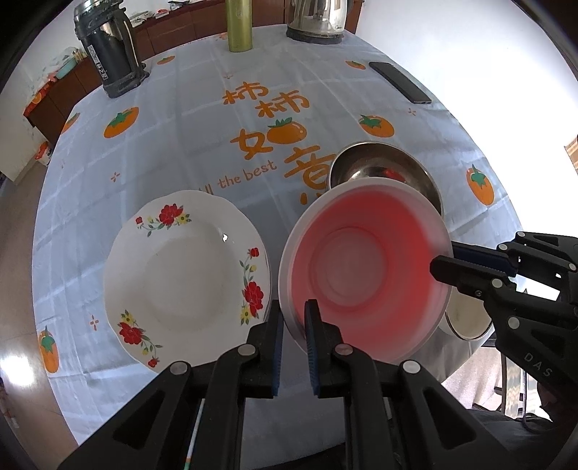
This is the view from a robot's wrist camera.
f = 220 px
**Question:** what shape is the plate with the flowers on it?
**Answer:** oval

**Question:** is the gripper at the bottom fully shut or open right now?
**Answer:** open, not fully shut

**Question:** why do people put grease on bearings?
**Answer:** Grease cuts friction and wear between the moving parts and helps keep out dirt and moisture.

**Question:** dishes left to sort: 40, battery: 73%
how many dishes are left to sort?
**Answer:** 40 dishes

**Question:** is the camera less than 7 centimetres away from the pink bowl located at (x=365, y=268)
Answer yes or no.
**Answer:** no

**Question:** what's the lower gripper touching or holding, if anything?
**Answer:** the pink bowl

